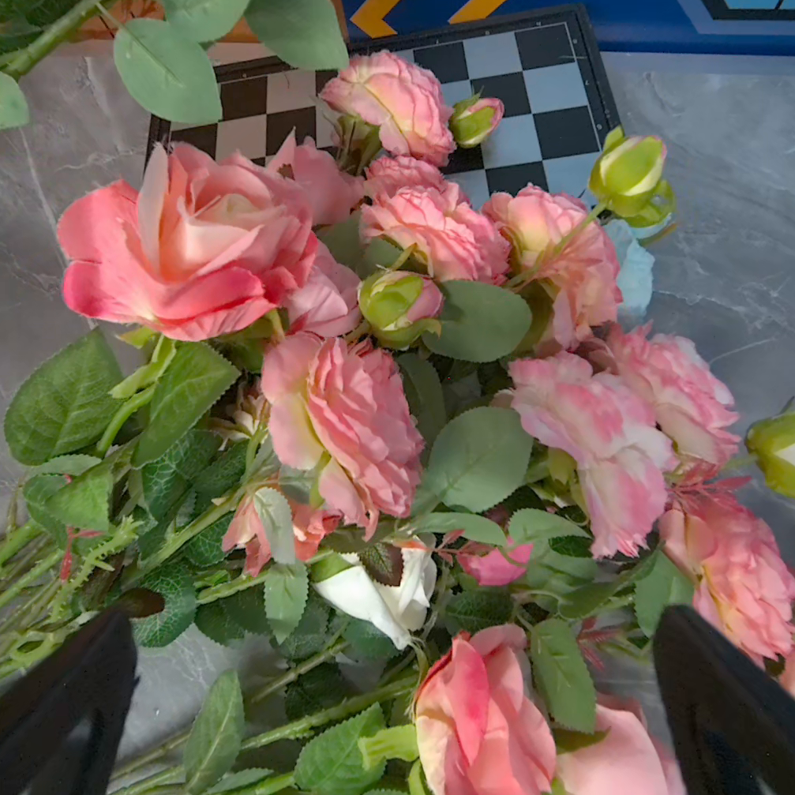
**Question:** In this shot, which object is farther from the gripper's fingertips, the checkerboard at (523, 58) or the pink bloom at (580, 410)?
**Answer:** checkerboard

**Question:** Considering only the image, should the pink rose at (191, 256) be slid left or right to align with the gripper?
**Answer:** right

**Question:** With the camera as the reference point, is the checkerboard at (523, 58) closer or farther than the pink rose?
**Answer:** farther

**Question:** Looking at the frame, which way is the pink rose from the pink bloom, up or down?
**Answer:** up

